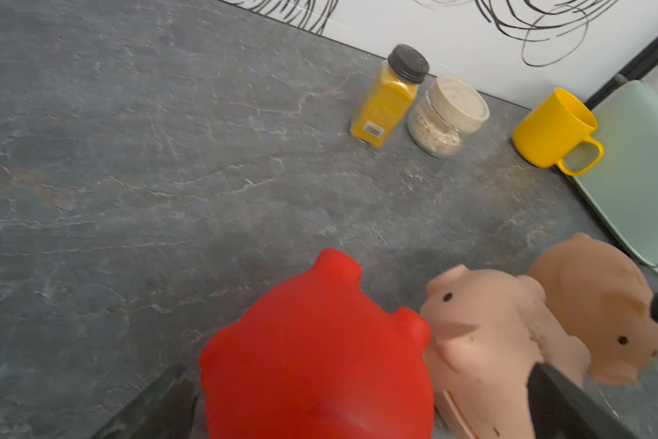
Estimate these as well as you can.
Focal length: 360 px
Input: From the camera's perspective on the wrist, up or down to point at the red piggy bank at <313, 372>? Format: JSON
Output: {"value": "down"}
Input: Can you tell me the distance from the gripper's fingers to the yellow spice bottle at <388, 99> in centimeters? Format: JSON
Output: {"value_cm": 30.6}
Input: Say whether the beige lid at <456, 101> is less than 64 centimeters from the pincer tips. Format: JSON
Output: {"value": true}
